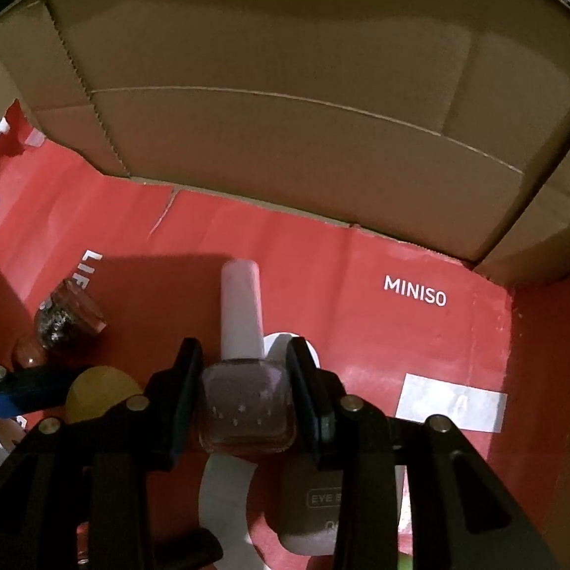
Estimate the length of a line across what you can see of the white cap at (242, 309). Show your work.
Actual span ≈ 1.6 cm
Endpoints: (221, 309), (261, 309)
Apparent span = 261 − 221 = 40 px
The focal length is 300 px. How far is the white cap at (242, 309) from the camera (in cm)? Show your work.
Distance from the camera = focal length × actual span / apparent span = 300 × 1.6 / 40 = 12.0 cm
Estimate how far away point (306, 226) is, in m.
0.150
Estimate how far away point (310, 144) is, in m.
0.114
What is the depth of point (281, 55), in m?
0.083
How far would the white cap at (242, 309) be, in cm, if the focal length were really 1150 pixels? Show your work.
Distance from the camera = focal length × actual span / apparent span = 1150 × 1.6 / 40 = 46.0 cm
